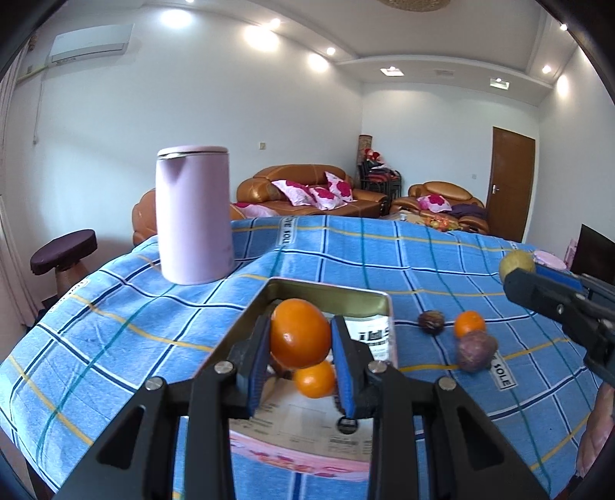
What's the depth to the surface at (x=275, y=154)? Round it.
Roughly 2.7 metres
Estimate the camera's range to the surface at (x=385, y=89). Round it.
Roughly 3.5 metres
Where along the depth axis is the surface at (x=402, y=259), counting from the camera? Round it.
Roughly 0.4 metres
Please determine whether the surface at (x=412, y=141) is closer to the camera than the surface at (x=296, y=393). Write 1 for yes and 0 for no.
0
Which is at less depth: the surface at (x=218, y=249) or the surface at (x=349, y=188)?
The surface at (x=218, y=249)
